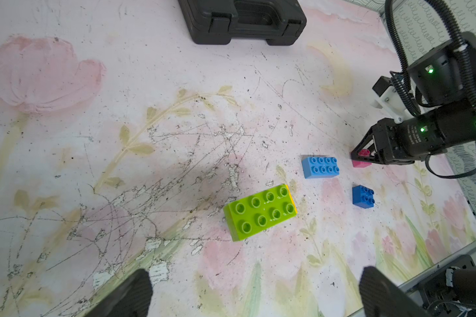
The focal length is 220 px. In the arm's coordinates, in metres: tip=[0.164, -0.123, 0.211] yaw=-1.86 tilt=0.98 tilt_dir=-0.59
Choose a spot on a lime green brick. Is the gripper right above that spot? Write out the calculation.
Lime green brick: at (252, 214)
Going straight down, the gripper lands at: (186, 272)
Offset right in the image ~ 0.034 m
Offset up in the image ~ 0.046 m
Image right, in the arm's axes = (cos(yaw), sin(yaw)) = (cos(-1.86), sin(-1.86)) = (-0.285, -0.958)
Image up, in the arm's axes = (-sin(yaw), cos(yaw)) = (0.958, -0.285)
Move = offset right * image right + offset up * image up = 0.034 * (-0.285, -0.958) + 0.046 * (0.958, -0.285) = (0.034, -0.046) m
Target = tip + move = (0.164, -0.123) + (0.034, -0.046) = (0.198, -0.169) m
Distance to move = sqrt(0.034**2 + (-0.046)**2) = 0.057 m
Lined up (within 0.02 m)? 0.057 >= 0.02, so no
